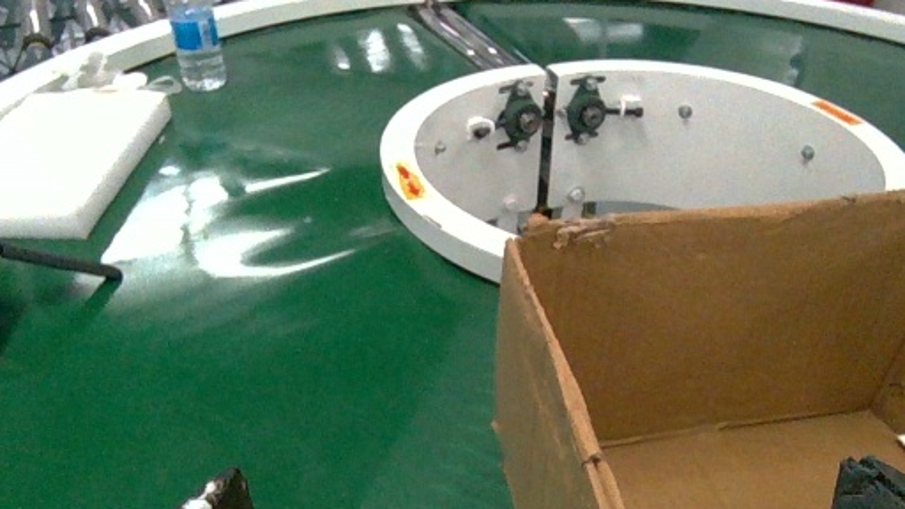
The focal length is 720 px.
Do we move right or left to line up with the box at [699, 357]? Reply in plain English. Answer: From the hand's current position, the box at [699, 357] is to the right.
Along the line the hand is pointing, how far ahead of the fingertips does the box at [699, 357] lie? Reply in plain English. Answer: The approach-axis offset between the TCP and the box at [699, 357] is 330 millimetres.
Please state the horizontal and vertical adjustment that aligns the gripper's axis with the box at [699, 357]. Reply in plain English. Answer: To center the box at [699, 357] on the tool axis, the gripper moves 135 millimetres right and 193 millimetres down.
